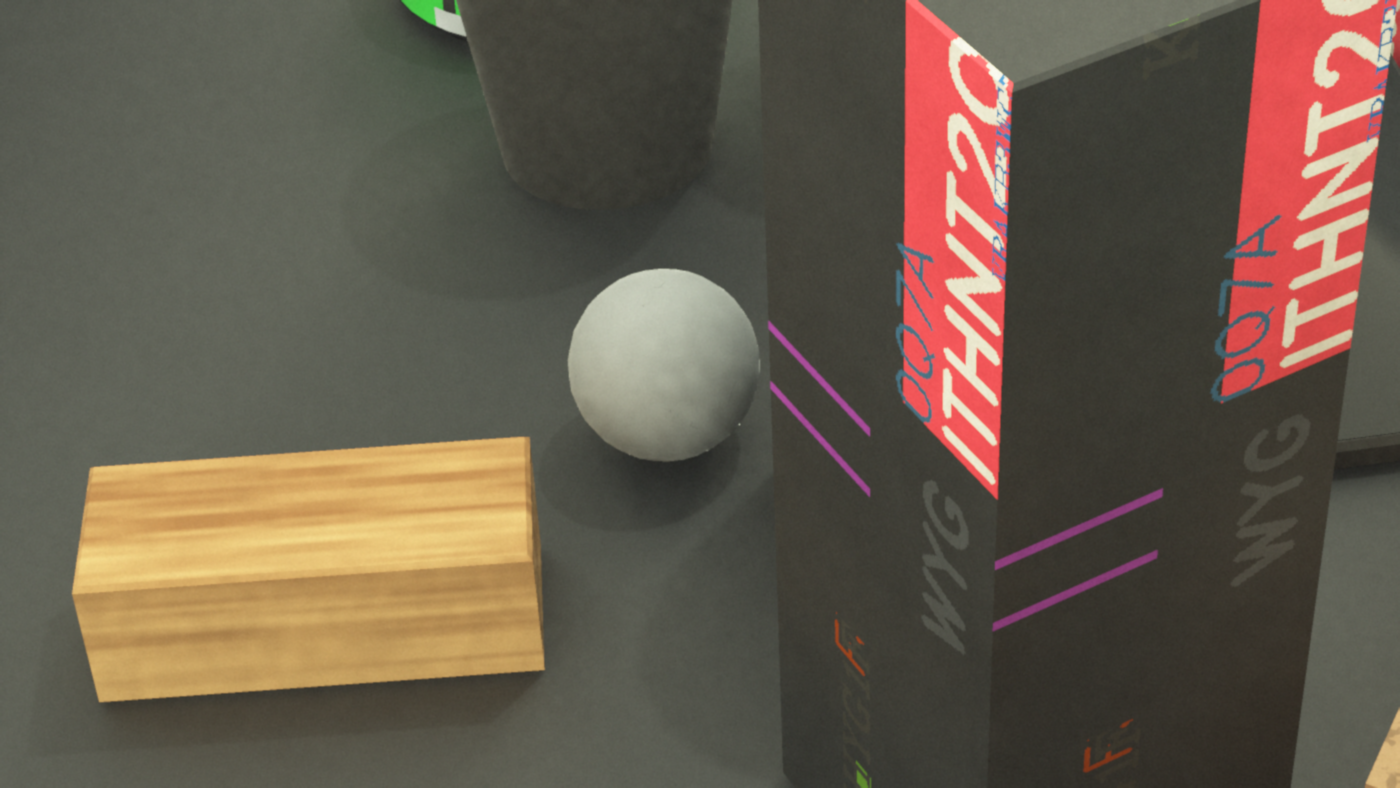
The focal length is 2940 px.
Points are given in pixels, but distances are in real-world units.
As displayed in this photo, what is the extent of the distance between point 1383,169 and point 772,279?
0.268 m

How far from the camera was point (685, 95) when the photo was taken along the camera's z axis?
2.357 ft

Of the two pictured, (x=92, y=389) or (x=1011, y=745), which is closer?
(x=1011, y=745)

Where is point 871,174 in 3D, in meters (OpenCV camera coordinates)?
(0.027, -0.034, 0.457)

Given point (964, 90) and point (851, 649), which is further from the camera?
point (851, 649)

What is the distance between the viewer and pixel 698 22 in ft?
2.309

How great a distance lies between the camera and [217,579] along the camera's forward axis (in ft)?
1.946

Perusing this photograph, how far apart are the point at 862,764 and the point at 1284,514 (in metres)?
0.098

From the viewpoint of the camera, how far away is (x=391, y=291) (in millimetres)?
715

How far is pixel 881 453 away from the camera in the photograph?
1.612 feet

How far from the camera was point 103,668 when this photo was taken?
607 millimetres

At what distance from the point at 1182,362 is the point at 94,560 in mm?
244

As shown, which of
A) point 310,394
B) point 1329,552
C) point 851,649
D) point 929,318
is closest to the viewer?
point 929,318

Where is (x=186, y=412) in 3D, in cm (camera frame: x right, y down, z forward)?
(-11.9, 0.4, 68.4)

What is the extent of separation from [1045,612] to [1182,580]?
0.029 meters

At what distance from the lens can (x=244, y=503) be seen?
0.609m

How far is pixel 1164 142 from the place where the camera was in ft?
1.410
